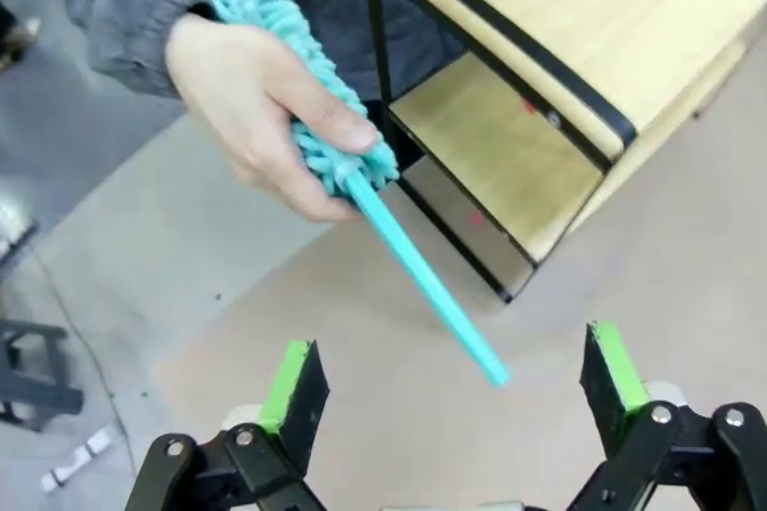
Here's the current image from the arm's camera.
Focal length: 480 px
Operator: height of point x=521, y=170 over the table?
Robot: 0.160m
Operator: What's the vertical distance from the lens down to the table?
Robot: 0.537m
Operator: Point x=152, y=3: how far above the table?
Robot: 0.351m
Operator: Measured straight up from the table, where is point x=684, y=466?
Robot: 0.435m
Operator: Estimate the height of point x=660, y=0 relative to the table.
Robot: 0.341m
